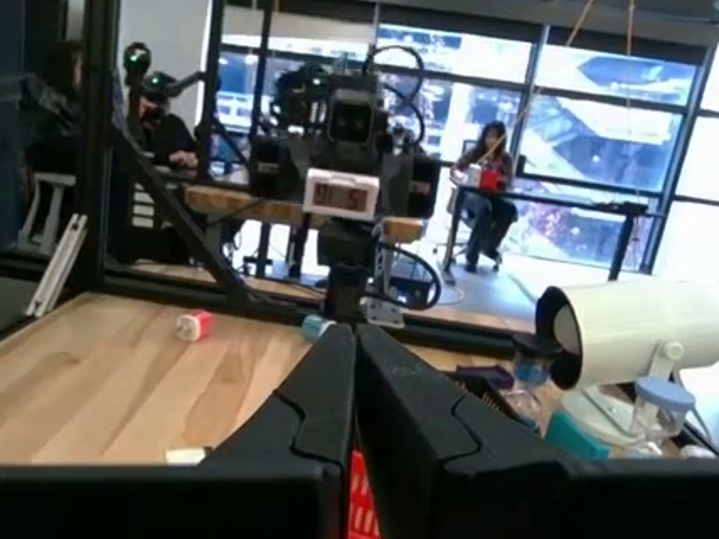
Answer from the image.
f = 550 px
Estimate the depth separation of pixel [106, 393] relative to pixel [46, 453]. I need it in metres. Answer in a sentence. Seen from the camera, pixel [106, 393] lies further off than pixel [46, 453] by about 0.10 m.
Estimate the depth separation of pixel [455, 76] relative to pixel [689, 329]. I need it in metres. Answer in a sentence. Seen from the camera, pixel [455, 76] lies further off than pixel [689, 329] by about 3.44 m.
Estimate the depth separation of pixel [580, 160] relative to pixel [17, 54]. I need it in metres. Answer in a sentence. Seen from the camera, pixel [580, 160] lies further off than pixel [17, 54] by about 1.01 m.
